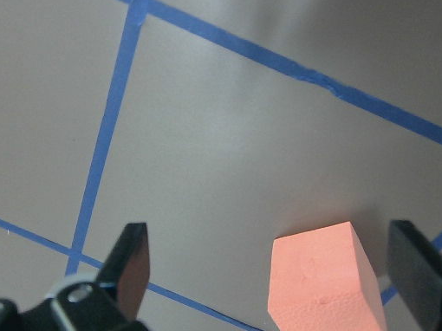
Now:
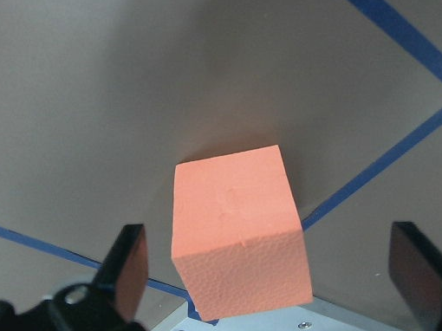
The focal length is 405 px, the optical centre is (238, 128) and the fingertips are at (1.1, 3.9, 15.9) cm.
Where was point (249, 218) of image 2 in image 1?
[323, 281]
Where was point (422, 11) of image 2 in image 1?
[438, 112]
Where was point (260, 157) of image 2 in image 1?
[335, 232]
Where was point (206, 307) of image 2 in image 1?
out of view
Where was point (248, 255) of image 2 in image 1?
[324, 310]
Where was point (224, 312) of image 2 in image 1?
out of view
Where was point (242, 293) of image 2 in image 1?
out of view
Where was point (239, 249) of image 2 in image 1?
[316, 306]
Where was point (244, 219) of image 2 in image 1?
[320, 282]
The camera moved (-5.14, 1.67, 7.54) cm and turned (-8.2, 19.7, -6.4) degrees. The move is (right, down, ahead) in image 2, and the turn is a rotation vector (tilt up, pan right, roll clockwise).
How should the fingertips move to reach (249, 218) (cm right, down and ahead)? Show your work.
Match in image 1: (323, 281)
Lens distortion: small
Corrected for the turn = (323, 281) rotated by (8.2, -19.7, 6.4) degrees = (168, 217)
Shift in x = 168 - 249 = -81 px
Pixels from centre = 168 - 238 = -70 px
Depth = (focal length * move right - pixels from centre * move ahead) / shift = (405 * (-5.14) - (-70) * 7.54) / (-81) = (-2081.7 - (-527.8)) / (-81) = -1553.9 / (-81) = 19.2 cm
Right of the camera = (x - centre x) * depth / focal length = (249 - 238) * 19.2 / 405 = 0.5 cm
Down from the camera = (y - centre y) * depth / focal length = (218 - 128) * 19.2 / 405 = 4.3 cm
Offset = (right, down, depth) - fingertips = (0.5, 4.3, 19.2) - (1.1, 3.9, 15.9) = (-0.6, 0.4, 3.3) cm
Between the fingers? no
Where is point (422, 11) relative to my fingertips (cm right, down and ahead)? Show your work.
Match in image 1: (438, 112)
Lens distortion: small
Corrected for the turn = (438, 112) rotated by (8.2, -19.7, 6.4) degrees = (290, 71)
Shift in x = 290 - 422 = -132 px
Pixels from centre = 290 - 238 = 52 px
Depth = (focal length * move right - pixels from centre * move ahead) / shift = (405 * (-5.14) - 52 * 7.54) / (-132) = (-2081.7 - 392.08) / (-132) = -2473.78 / (-132) = 18.7 cm
Right of the camera = (x - centre x) * depth / focal length = (422 - 238) * 18.7 / 405 = 8.5 cm
Down from the camera = (y - centre y) * depth / focal length = (11 - 128) * 18.7 / 405 = -5.4 cm
Offset = (right, down, depth) - fingertips = (8.5, -5.4, 18.7) - (1.1, 3.9, 15.9) = (7.4, -9.3, 2.8) cm
Between the fingers? no
